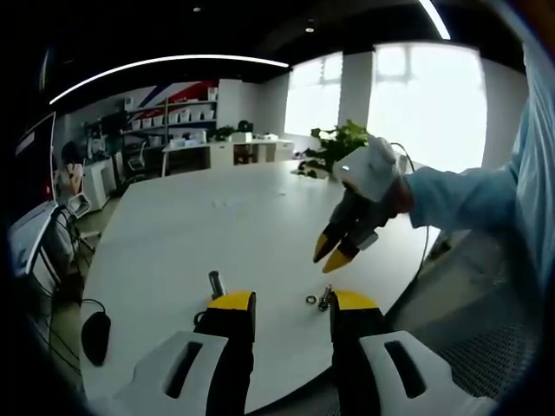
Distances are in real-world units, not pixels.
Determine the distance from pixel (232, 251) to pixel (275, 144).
3.14 meters

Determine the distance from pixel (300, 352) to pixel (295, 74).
4.87 meters

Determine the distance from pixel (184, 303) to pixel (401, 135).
2.75 meters

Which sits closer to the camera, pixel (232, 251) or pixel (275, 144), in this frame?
pixel (232, 251)

